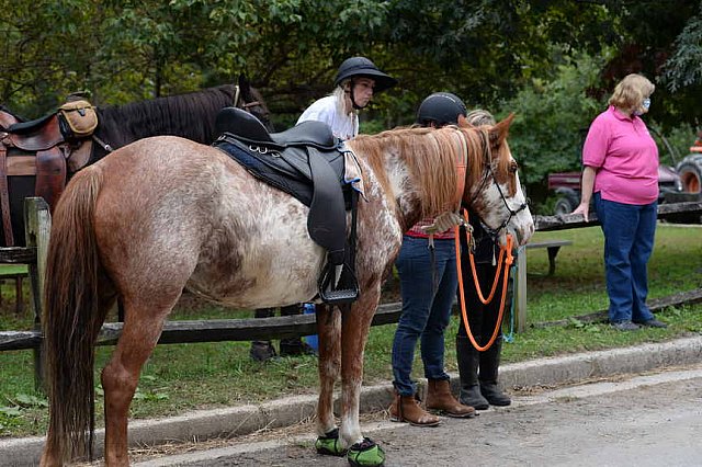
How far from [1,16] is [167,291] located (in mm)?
6876

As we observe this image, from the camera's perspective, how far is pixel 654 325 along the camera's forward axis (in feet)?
26.3

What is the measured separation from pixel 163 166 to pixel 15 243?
317 cm

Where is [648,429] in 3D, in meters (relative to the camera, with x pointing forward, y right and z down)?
(5.53, 1.77, 1.16)

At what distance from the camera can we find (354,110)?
242 inches

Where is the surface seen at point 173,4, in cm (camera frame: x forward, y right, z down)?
(812, -154, -199)

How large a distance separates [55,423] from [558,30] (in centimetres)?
779

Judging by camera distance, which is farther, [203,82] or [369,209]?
[203,82]

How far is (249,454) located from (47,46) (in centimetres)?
716

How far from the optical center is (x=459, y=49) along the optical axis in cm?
945

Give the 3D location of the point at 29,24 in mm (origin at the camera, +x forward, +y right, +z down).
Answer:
(10125, -3495, -2269)

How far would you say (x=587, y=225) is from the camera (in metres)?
9.00

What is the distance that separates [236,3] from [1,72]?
3.71 meters

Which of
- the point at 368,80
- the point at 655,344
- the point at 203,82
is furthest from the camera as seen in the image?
the point at 203,82

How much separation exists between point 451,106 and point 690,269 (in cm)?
730

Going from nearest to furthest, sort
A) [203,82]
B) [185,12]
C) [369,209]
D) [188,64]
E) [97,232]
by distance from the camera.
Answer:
[97,232]
[369,209]
[185,12]
[188,64]
[203,82]

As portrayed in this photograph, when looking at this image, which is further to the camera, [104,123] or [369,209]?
[104,123]

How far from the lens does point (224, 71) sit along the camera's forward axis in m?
9.78

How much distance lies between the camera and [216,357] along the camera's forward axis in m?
7.30

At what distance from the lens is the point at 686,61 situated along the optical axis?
8.99 metres

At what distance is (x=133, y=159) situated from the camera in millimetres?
4184

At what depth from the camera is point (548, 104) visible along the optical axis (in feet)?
73.6
